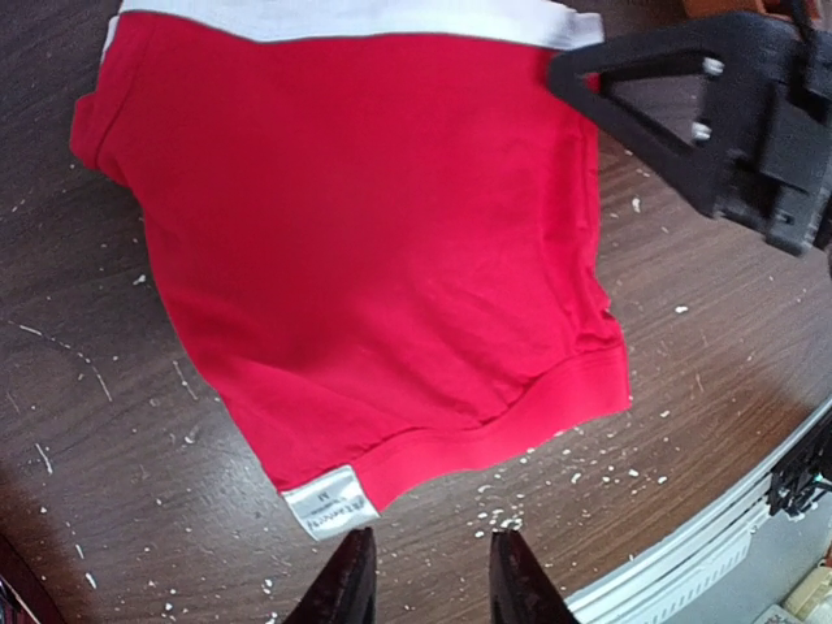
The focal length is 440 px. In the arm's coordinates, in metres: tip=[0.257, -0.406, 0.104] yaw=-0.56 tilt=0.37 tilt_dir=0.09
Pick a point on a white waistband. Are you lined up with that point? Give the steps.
White waistband: at (536, 22)
Spot straight below the gripper: (373, 417)
Gap right in the picture ≈ 0.066 m
Gap up in the picture ≈ 0.160 m
Picture right, in the arm's axes = (cos(yaw), sin(yaw)) = (cos(-0.56), sin(-0.56)) = (0.847, -0.531)
Picture up, in the arm's axes = (-sin(yaw), cos(yaw)) = (0.531, 0.847)
Move = gap right × picture right + gap up × picture up = 0.066 × (0.847, -0.531) + 0.160 × (0.531, 0.847) = (0.141, 0.100) m
Target = tip + move = (0.257, -0.406) + (0.141, 0.100) = (0.398, -0.306) m
Distance to move = √(0.141² + 0.100²) = 0.173 m
Lined up (within 0.02 m)? 0.173 ≥ 0.02, so no
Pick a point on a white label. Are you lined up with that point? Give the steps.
White label: at (330, 506)
Spot straight below the gripper: (373, 417)
Gap right in the picture ≈ -0.021 m
Gap up in the picture ≈ -0.043 m
Picture right, in the arm's axes = (cos(yaw), sin(yaw)) = (cos(-0.56), sin(-0.56)) = (0.847, -0.531)
Picture up, in the arm's axes = (-sin(yaw), cos(yaw)) = (0.531, 0.847)
Move = gap right × picture right + gap up × picture up = -0.021 × (0.847, -0.531) + (-0.043) × (0.531, 0.847) = (-0.041, -0.025) m
Target = tip + move = (0.257, -0.406) + (-0.041, -0.025) = (0.216, -0.431) m
Distance to move = √((-0.041)² + (-0.025)²) = 0.048 m
Lined up (within 0.02 m)? 0.048 ≥ 0.02, so no
